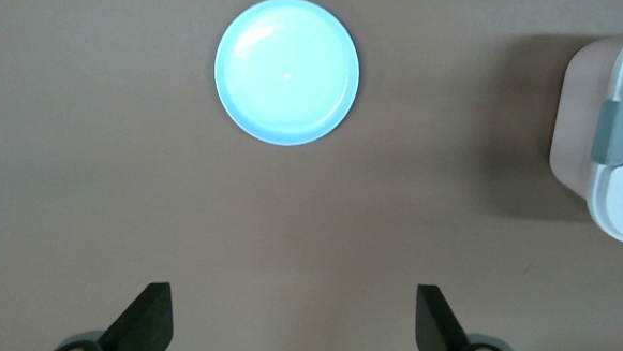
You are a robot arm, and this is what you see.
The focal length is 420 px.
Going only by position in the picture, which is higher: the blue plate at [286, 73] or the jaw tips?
the blue plate at [286, 73]
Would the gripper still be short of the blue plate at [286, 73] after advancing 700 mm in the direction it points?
no
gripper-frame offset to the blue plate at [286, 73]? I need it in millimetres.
33 mm left, 129 mm up, 395 mm forward
